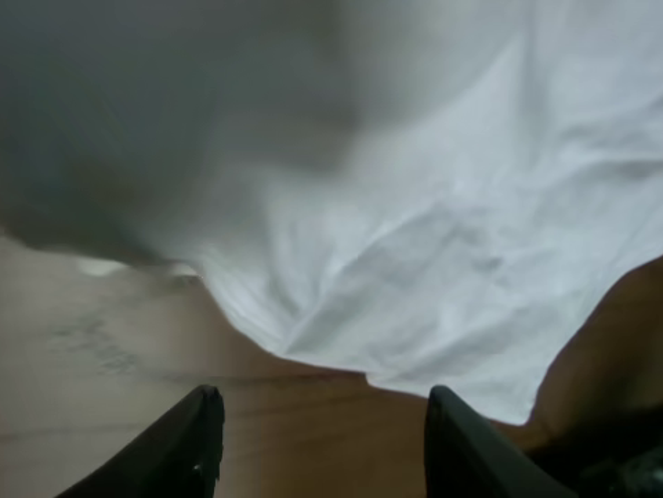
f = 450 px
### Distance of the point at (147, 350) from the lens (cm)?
15.3

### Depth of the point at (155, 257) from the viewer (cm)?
14.0

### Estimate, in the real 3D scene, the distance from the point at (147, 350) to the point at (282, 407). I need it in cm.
6.9

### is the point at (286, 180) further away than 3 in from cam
Yep.

